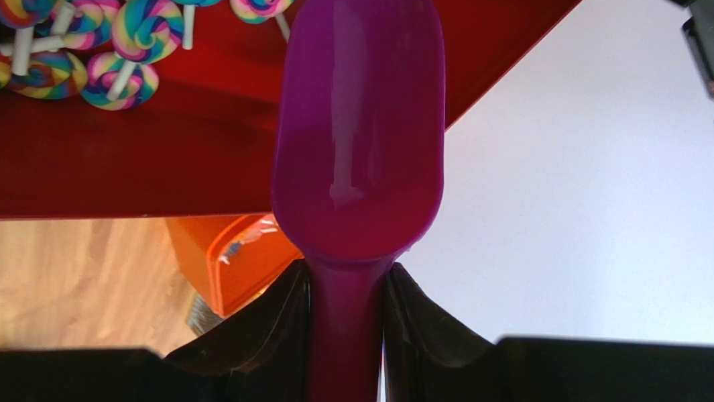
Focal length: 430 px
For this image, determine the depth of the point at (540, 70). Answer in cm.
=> I'd estimate 50.7 cm.
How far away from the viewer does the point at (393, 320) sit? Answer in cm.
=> The camera is 8.8 cm from the point at (393, 320).
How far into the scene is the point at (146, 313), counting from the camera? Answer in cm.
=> Approximately 41.8 cm.
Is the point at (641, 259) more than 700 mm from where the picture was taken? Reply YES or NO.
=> NO.
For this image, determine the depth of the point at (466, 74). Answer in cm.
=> I'd estimate 21.1 cm.
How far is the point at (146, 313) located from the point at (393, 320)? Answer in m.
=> Around 0.404 m.
